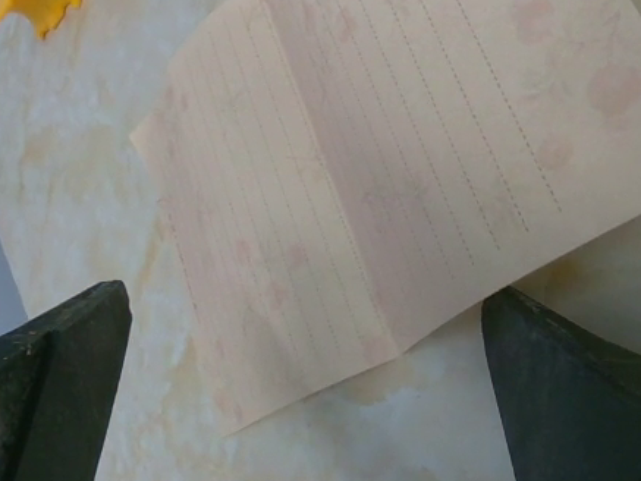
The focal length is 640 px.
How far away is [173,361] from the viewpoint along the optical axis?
0.895 ft

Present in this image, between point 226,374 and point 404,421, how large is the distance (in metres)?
0.08

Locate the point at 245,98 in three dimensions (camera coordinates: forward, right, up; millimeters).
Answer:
(225, -27, 51)

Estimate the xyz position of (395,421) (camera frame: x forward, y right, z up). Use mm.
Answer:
(179, 21, -50)

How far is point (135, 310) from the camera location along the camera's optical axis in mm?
298

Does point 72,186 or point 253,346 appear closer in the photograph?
point 253,346

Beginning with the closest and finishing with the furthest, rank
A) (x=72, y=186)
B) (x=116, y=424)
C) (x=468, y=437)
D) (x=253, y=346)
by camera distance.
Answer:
(x=468, y=437)
(x=253, y=346)
(x=116, y=424)
(x=72, y=186)

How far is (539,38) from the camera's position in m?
0.12

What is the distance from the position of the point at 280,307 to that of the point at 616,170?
12.6cm

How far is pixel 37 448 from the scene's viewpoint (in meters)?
0.10

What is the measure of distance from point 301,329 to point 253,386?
0.120ft

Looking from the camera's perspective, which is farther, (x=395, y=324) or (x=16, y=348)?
(x=395, y=324)

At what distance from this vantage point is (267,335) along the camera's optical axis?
0.22 m

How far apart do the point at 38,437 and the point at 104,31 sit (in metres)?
0.27

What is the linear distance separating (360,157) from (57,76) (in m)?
0.27

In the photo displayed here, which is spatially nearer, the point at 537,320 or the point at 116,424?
the point at 537,320

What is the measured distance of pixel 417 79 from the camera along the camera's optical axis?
14.4 centimetres

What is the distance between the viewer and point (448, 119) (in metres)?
0.14

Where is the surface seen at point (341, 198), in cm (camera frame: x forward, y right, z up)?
(19.3, 0.6, 1.3)

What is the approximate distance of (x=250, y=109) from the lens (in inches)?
8.80

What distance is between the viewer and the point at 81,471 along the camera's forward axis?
11.9 cm

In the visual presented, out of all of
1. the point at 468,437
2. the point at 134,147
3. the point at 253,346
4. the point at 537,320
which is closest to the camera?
the point at 537,320
